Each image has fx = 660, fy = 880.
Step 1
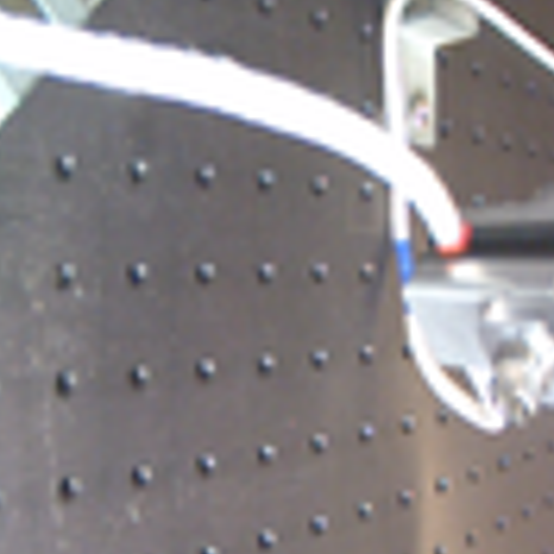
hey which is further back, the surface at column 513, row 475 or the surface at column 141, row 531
surface at column 513, row 475

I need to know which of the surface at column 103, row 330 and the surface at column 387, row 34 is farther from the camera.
surface at column 387, row 34

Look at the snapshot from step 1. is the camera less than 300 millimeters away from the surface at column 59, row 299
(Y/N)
Y.

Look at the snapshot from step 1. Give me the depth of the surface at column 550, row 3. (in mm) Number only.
364

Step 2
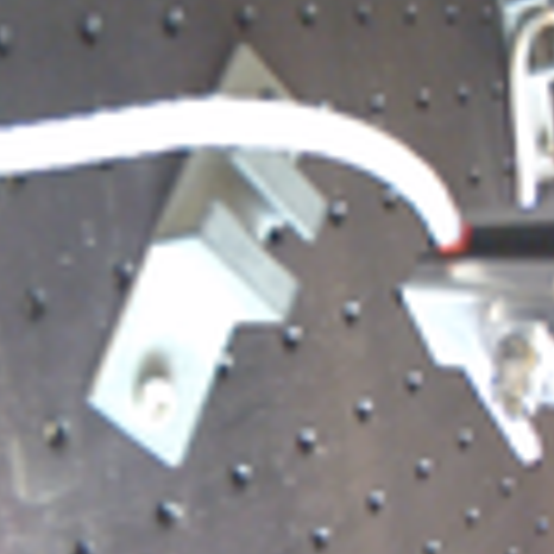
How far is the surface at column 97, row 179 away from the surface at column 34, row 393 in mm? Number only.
46

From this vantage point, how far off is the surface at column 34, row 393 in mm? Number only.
162

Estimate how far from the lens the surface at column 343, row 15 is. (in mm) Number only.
226

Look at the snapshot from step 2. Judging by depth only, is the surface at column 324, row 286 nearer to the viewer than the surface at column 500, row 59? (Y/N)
Y.

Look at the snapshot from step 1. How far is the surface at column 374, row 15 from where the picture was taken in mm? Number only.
277

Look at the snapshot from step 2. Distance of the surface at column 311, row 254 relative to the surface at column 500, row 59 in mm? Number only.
130

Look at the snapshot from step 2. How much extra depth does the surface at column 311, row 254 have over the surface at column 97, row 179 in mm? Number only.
41

